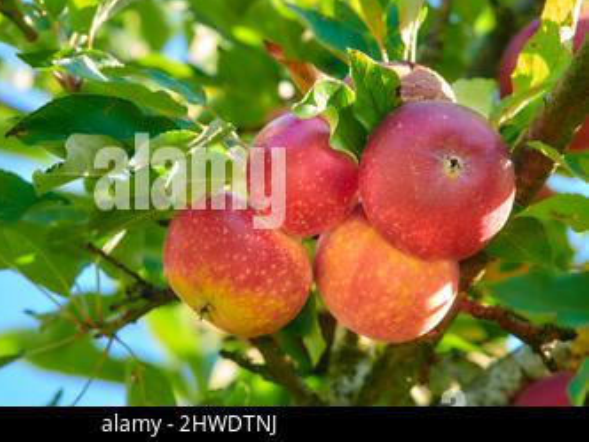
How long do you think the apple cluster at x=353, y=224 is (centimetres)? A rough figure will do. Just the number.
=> 15
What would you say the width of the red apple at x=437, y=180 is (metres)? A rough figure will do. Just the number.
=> 0.07
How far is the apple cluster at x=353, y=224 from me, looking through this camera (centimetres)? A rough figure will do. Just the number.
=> 90
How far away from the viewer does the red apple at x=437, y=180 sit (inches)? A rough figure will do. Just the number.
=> 34
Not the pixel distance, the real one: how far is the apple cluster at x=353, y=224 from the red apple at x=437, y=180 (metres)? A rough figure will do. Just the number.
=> 0.05
